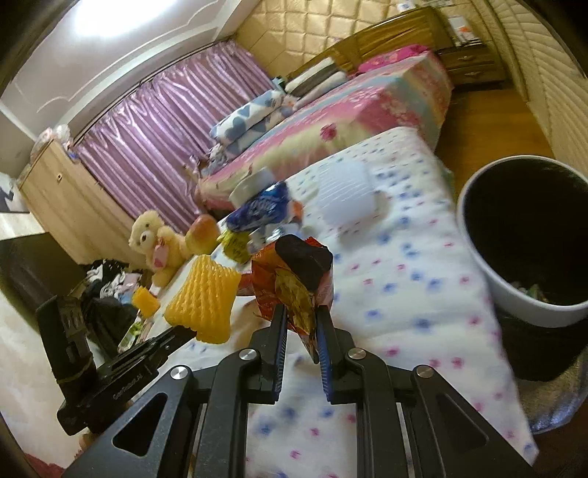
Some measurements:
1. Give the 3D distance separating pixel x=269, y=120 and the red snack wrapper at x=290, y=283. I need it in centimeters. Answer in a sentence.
Going straight from pixel x=269, y=120 to the red snack wrapper at x=290, y=283 covers 189.0 cm.
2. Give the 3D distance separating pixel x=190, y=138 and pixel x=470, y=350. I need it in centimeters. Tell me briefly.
Going straight from pixel x=190, y=138 to pixel x=470, y=350 covers 291.0 cm.
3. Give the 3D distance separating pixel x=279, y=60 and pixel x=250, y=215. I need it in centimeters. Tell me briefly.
Going straight from pixel x=279, y=60 to pixel x=250, y=215 covers 339.4 cm.
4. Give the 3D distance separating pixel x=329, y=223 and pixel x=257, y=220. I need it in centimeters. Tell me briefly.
Going straight from pixel x=329, y=223 to pixel x=257, y=220 covers 10.1 cm.
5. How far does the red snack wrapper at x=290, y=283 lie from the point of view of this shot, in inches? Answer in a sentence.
Relative to the camera, the red snack wrapper at x=290, y=283 sits at a depth of 4.8 in.
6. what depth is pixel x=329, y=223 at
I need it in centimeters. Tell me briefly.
Pixel x=329, y=223 has a depth from the camera of 23.3 cm.
